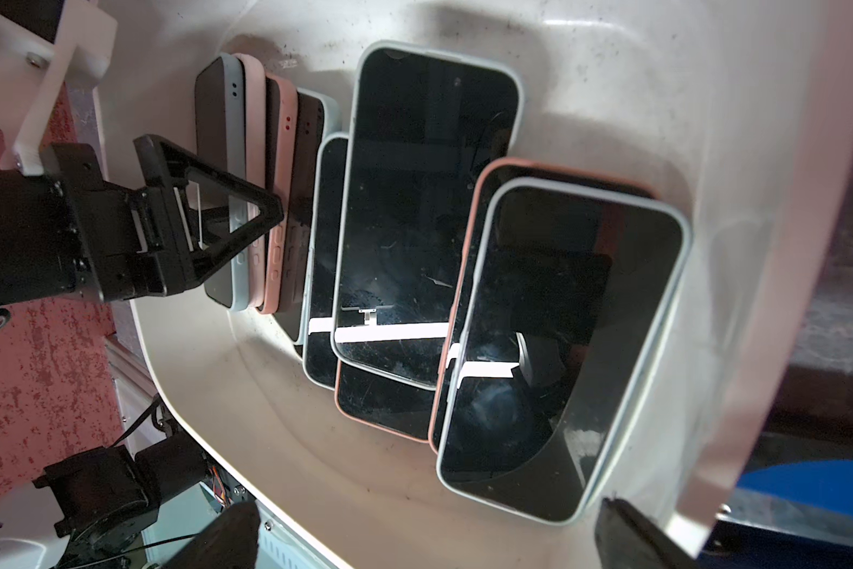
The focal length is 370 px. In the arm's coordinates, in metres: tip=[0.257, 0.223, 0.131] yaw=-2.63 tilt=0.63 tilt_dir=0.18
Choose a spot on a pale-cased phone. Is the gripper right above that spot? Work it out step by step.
Pale-cased phone: pixel (561, 347)
Where the gripper would land: (538, 389)
Gap right in the picture ≈ 0.007 m
Gap up in the picture ≈ 0.019 m
Picture right, in the arm's axes = (cos(yaw), sin(yaw)) = (cos(-2.63), sin(-2.63)) = (-0.872, -0.490)
Picture up, in the arm's axes = (-sin(yaw), cos(yaw)) = (0.490, -0.872)
Move = gap right · picture right + gap up · picture up = 0.007 · (-0.872, -0.490) + 0.019 · (0.490, -0.872) = (0.003, -0.020) m
Target = tip + move = (0.257, 0.223) + (0.003, -0.020) = (0.260, 0.203) m
Length of the move = √(0.003² + (-0.020)²) = 0.02022 m
Lined up (within 0.02 m)? 0.02022 ≥ 0.02, so no
